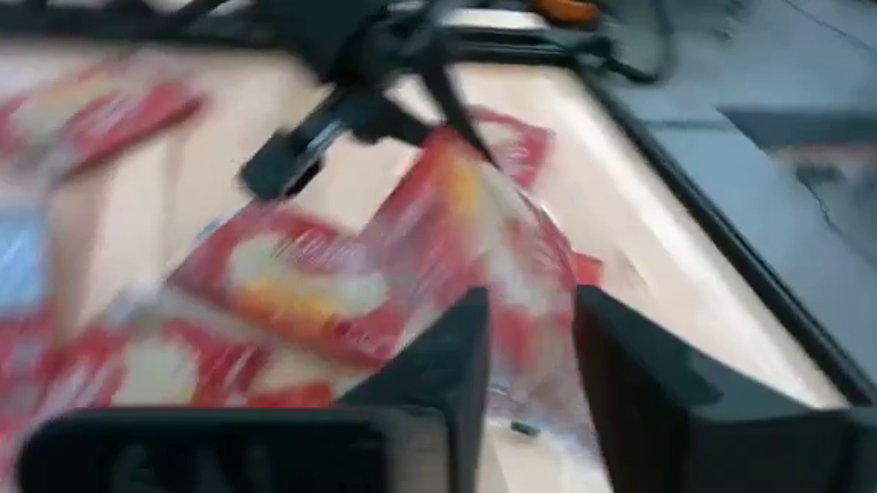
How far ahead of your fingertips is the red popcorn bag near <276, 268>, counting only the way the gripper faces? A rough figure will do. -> Around 22cm
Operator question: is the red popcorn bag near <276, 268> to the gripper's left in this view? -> Yes
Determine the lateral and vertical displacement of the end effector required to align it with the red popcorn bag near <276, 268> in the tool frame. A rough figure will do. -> Left: 16cm; down: 10cm
